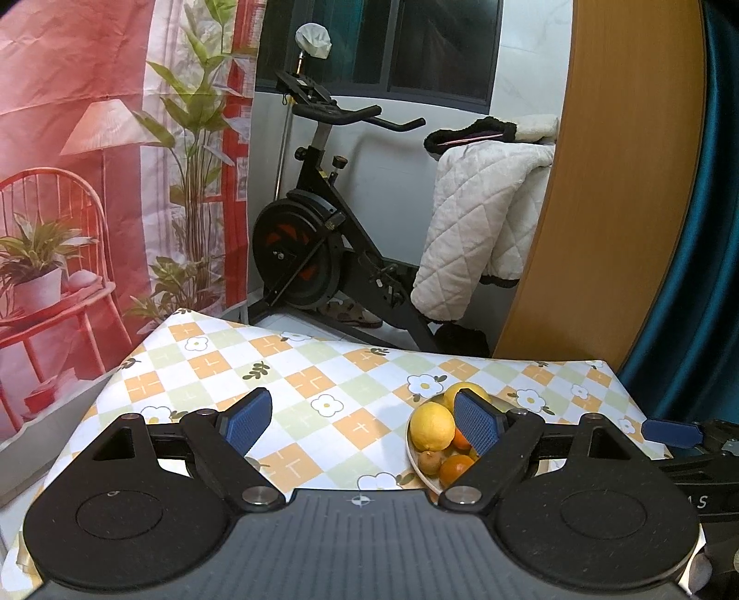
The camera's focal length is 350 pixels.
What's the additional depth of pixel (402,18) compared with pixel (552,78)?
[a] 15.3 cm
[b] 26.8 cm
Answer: [b]
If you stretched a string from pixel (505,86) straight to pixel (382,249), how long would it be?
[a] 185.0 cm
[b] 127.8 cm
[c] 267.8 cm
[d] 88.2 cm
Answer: [d]
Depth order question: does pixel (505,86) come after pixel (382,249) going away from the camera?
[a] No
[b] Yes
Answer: [a]
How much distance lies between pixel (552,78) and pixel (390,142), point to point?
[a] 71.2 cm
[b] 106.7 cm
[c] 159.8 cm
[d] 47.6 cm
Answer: [a]
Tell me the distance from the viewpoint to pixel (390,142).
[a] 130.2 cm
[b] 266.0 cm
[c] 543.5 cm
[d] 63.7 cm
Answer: [a]
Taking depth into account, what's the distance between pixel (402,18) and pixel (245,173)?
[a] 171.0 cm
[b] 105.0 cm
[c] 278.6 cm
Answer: [b]
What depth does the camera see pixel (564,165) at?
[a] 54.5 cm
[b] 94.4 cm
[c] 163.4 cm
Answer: [a]
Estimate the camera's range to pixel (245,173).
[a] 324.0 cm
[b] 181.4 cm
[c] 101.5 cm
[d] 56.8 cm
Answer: [c]
